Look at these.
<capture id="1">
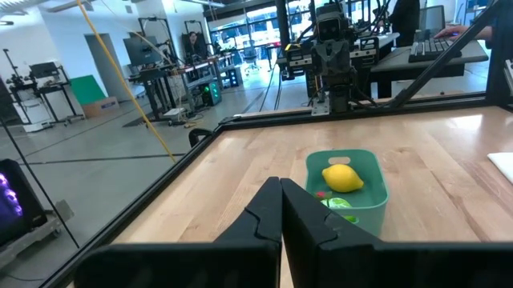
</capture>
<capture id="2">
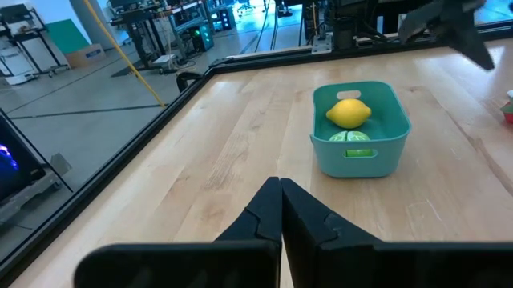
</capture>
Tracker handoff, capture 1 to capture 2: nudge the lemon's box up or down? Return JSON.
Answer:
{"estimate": "up"}
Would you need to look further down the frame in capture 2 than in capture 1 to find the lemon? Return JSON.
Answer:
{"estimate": "no"}
